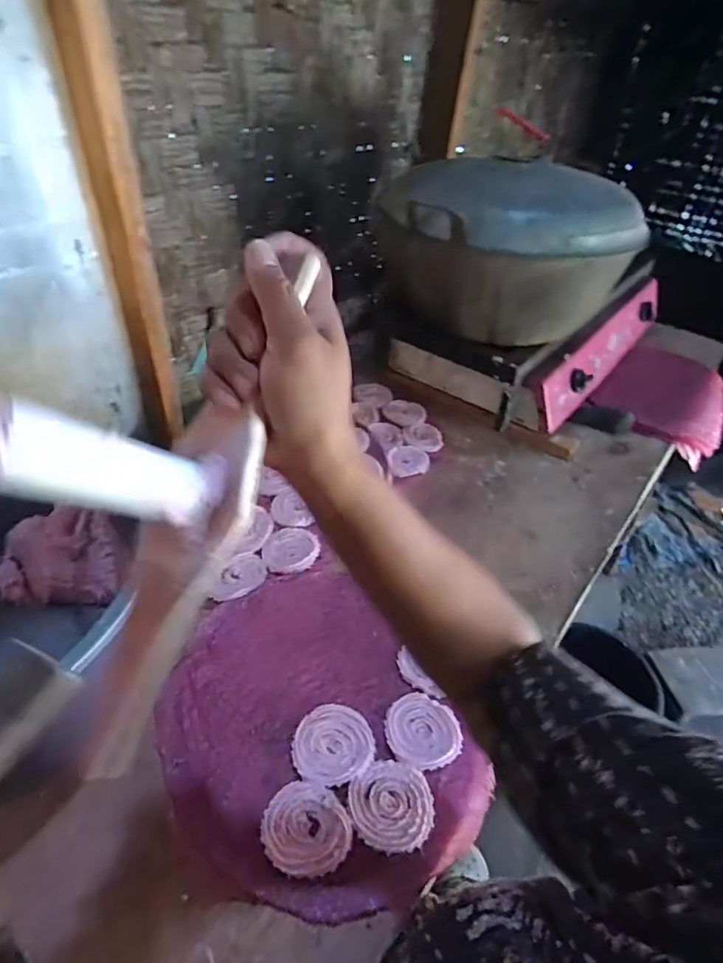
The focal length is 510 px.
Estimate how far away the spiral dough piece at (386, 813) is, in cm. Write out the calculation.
Edge pixels: (389, 760), (389, 855)
Real span ~ 9.4 cm
Span in the image = 855 - 760 = 95 px
Depth = focal length * real span / span in the image = 510 * 9.4 / 95 = 50.5 cm
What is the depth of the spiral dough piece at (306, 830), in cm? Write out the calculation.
Edge pixels: (308, 781), (308, 879)
Real span ~ 9.2 cm
Span in the image = 879 - 781 = 98 px
Depth = focal length * real span / span in the image = 510 * 9.2 / 98 = 47.9 cm
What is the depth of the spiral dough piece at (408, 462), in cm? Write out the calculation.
Edge pixels: (388, 461), (430, 461)
Real span ~ 7.4 cm
Span in the image = 430 - 388 = 42 px
Depth = focal length * real span / span in the image = 510 * 7.4 / 42 = 89.9 cm
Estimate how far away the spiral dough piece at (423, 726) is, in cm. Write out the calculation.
Edge pixels: (384, 734), (462, 734)
Real span ~ 8.4 cm
Span in the image = 462 - 384 = 78 px
Depth = focal length * real span / span in the image = 510 * 8.4 / 78 = 54.9 cm
